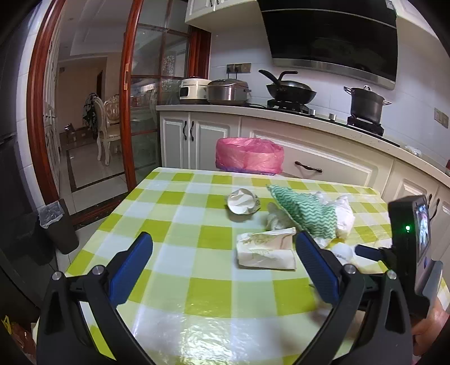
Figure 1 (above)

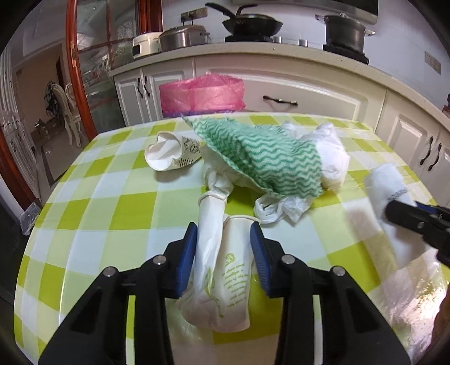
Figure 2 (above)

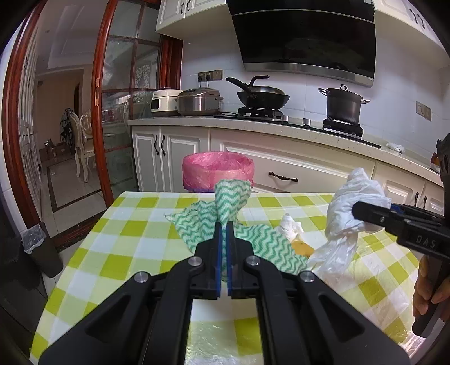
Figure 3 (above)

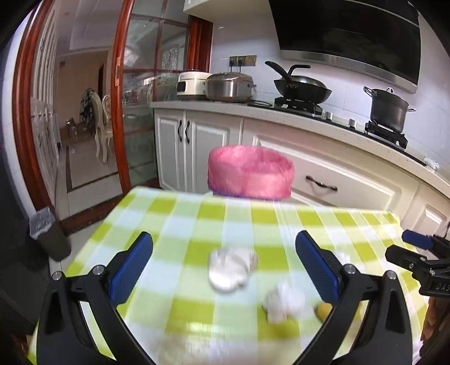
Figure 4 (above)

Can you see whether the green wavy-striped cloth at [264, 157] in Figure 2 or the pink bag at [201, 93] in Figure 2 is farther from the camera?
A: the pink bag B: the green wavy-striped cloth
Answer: A: the pink bag
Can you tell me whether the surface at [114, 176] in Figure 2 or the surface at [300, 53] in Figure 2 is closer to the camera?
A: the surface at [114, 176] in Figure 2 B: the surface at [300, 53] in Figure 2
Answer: A: the surface at [114, 176] in Figure 2
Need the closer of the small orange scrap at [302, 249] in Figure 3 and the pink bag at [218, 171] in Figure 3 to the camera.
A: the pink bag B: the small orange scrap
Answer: B: the small orange scrap
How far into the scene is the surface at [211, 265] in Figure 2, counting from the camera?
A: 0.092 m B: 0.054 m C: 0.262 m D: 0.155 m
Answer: A: 0.092 m
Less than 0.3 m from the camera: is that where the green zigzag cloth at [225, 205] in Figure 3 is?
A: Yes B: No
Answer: A: Yes
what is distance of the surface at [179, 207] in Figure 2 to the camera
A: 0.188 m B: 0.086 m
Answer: A: 0.188 m
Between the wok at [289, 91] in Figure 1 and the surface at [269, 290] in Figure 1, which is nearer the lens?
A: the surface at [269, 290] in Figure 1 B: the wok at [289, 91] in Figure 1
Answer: A: the surface at [269, 290] in Figure 1
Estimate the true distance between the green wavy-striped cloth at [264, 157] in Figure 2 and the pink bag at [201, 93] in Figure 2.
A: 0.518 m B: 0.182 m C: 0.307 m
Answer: C: 0.307 m
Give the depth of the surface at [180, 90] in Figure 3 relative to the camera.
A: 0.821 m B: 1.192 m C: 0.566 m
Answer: B: 1.192 m
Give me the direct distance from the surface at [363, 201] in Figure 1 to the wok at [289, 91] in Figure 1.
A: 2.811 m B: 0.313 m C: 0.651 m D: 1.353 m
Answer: C: 0.651 m
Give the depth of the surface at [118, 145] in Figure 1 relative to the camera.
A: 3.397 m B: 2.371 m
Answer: B: 2.371 m
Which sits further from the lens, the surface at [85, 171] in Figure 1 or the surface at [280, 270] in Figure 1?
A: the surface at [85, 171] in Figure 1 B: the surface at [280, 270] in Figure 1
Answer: A: the surface at [85, 171] in Figure 1
